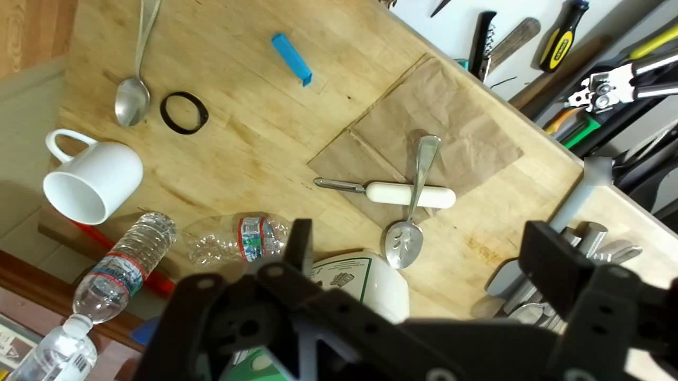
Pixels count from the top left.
the slotted metal spoon at (403, 244) camera distance - 553 mm
depth at the surface at (384, 192) - 497 mm
distance camera to the surface at (403, 255) - 561 mm
camera-to-surface at (393, 177) distance - 497 mm
the surface at (113, 201) camera range - 541 mm
the surface at (363, 291) z-depth - 515 mm
